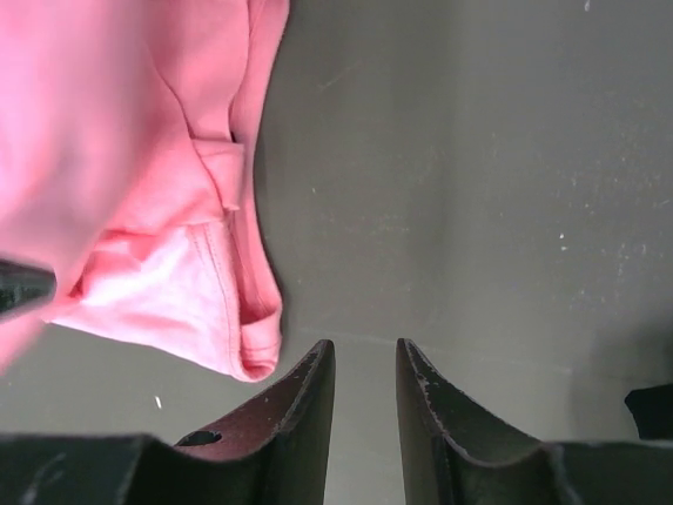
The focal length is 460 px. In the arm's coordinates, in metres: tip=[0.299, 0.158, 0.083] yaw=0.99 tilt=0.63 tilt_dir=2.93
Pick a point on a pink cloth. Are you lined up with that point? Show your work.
Pink cloth: at (129, 141)
Spot straight below the gripper: (405, 287)
Offset right in the image: about -0.115 m
Offset up in the image: about 0.064 m
Image right, in the arm's axes = (cos(yaw), sin(yaw)) = (cos(0.99), sin(0.99)) = (0.549, 0.836)
Image up, in the arm's axes = (-sin(yaw), cos(yaw)) = (-0.836, 0.549)
Move = offset right * image right + offset up * image up = -0.115 * (0.549, 0.836) + 0.064 * (-0.836, 0.549) = (-0.117, -0.061) m
Target = tip + move = (0.299, 0.158) + (-0.117, -0.061) = (0.182, 0.097) m
Distance to move = sqrt((-0.117)^2 + (-0.061)^2) = 0.132 m
Lined up (within 0.02 m)? 0.132 >= 0.02, so no
